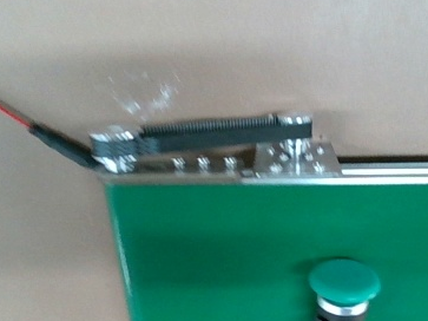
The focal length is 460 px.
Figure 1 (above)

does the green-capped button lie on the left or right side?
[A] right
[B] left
A

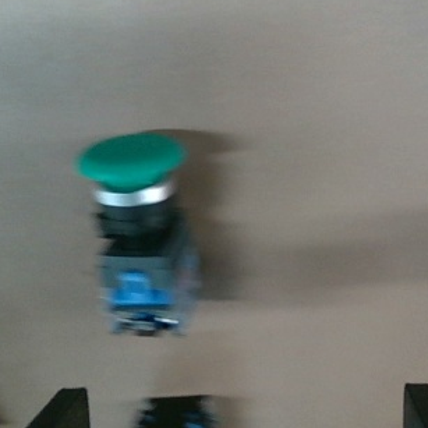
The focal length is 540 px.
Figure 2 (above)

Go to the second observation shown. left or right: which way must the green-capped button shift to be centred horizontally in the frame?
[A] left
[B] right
B

